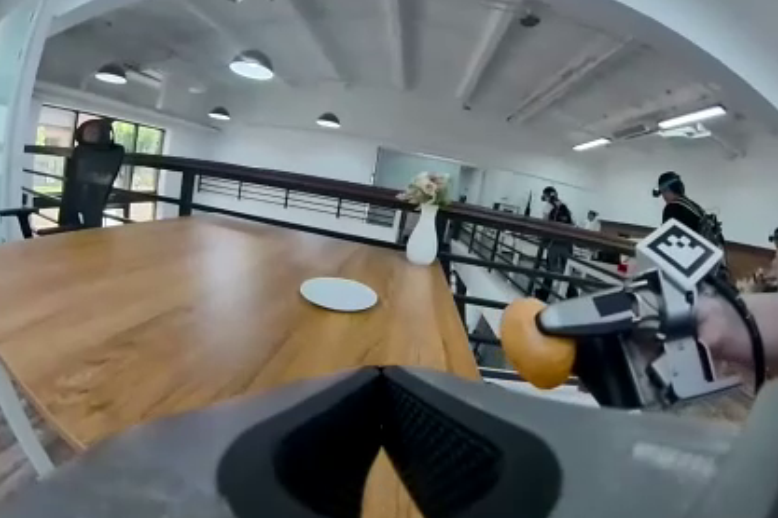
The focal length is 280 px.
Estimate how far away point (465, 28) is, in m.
3.285
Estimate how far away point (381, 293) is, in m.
0.617
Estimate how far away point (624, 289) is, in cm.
19.4
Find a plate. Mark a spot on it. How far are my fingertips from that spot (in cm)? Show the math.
Where the fingertips would meet: at (388, 350), depth ≈ 11.0 cm
Plate: at (338, 293), depth ≈ 55.7 cm
Ahead = object depth - fingertip depth = 55.7 - 11.0 = 44.7 cm
Right of the fingertips ≈ -7.0 cm
Down from the fingertips ≈ 9.3 cm
Straight-line distance = √(ahead² + right² + down²) = √(44.7² + (-7.0)² + 9.3²) = 46.2 cm
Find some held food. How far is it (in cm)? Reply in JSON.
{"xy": [534, 343], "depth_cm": 21.9}
